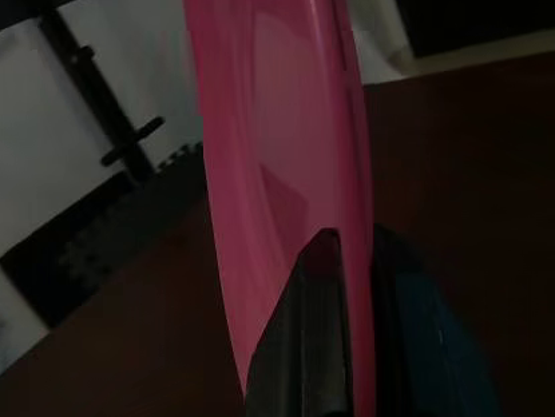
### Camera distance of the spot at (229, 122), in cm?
Around 18.7 centimetres.

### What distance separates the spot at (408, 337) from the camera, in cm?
Looks like 7.3 centimetres.

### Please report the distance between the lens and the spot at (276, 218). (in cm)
I'd estimate 16.9 centimetres.

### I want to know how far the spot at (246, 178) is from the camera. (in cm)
Maybe 18.4 centimetres.

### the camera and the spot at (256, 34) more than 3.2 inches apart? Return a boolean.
true

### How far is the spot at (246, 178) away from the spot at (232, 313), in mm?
They're about 54 millimetres apart.

